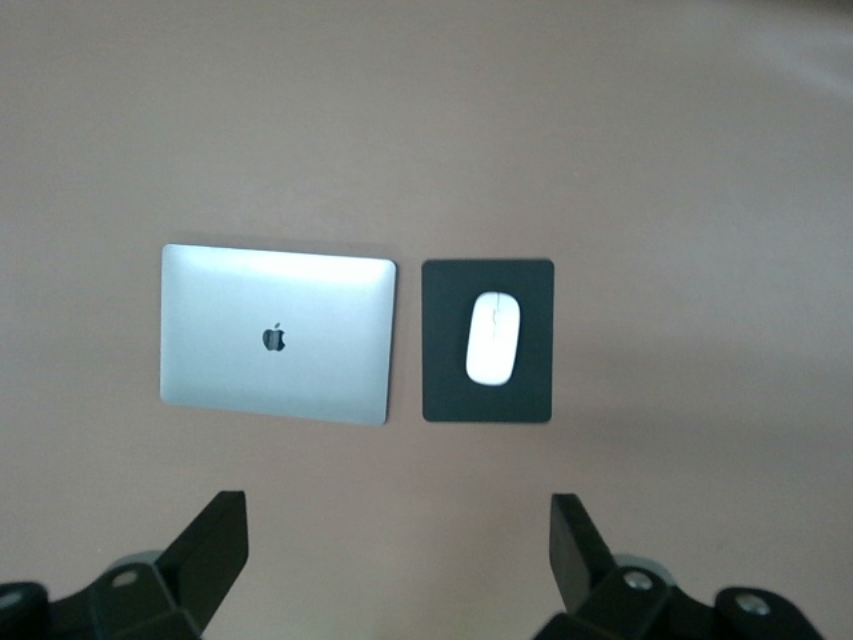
<question>Jaw opening for the mouse? Give it in cm.</question>
<answer>5.9 centimetres</answer>
<question>Next: overall length of the mouse. Give it in cm.</question>
<answer>11.2 centimetres</answer>
<question>What's the depth of the laptop in this frame? Give it in cm.</question>
<answer>66.6 centimetres</answer>
